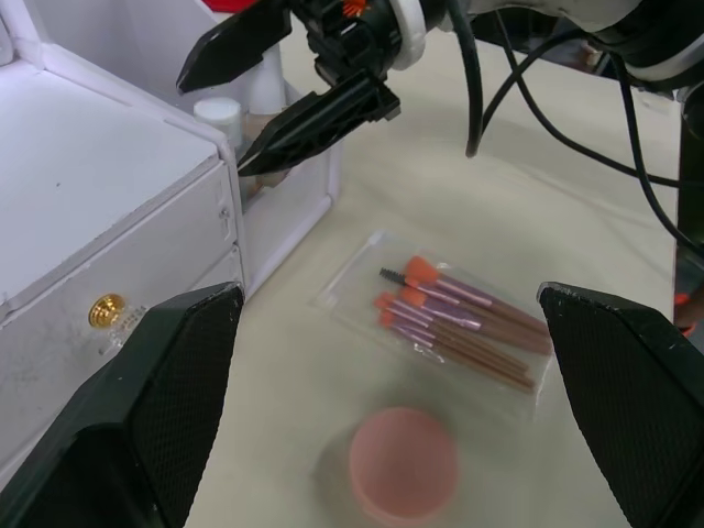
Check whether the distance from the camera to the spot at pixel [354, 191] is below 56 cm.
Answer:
Yes
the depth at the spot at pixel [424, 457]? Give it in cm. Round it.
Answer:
21 cm
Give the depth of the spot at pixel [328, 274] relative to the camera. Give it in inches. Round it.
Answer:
12 in
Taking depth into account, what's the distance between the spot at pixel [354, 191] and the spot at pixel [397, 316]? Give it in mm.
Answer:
132 mm
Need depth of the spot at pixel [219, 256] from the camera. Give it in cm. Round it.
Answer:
22 cm
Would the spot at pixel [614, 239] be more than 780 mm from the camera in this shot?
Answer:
No
